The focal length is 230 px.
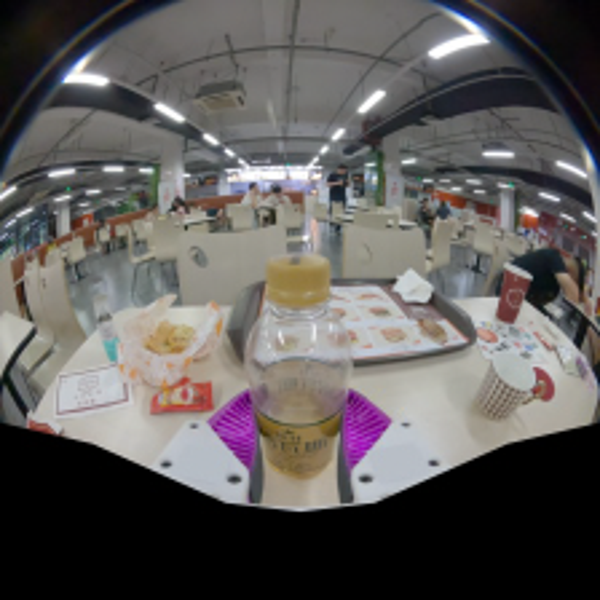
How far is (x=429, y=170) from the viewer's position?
6.099m

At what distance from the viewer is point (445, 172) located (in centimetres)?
595.5

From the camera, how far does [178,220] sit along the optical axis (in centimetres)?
187.8

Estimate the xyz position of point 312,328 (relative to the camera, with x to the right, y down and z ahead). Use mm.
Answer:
(4, 12, 92)

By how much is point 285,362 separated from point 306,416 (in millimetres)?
29

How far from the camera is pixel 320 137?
20.095 feet

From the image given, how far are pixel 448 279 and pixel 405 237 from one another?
2891 millimetres

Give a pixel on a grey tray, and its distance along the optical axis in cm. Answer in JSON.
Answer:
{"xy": [397, 328], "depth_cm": 37.6}

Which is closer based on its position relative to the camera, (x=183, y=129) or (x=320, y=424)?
(x=320, y=424)

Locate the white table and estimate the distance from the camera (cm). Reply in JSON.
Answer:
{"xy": [429, 403], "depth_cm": 23.1}

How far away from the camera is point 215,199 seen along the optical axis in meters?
5.977

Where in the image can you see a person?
(550, 271)

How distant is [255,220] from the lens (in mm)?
3472

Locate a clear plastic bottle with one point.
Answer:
(298, 376)

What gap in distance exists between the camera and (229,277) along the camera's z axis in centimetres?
67.5

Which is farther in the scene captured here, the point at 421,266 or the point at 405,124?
the point at 405,124

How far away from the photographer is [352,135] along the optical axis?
5.933m

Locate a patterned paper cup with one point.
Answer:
(507, 379)

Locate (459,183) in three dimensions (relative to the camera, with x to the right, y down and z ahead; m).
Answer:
(5.519, -4.028, 5.980)

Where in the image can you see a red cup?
[512, 293]

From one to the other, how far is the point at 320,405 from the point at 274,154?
8.022 meters

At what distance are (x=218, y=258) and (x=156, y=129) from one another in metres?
6.252

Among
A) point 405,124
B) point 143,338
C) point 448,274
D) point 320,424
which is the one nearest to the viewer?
point 320,424
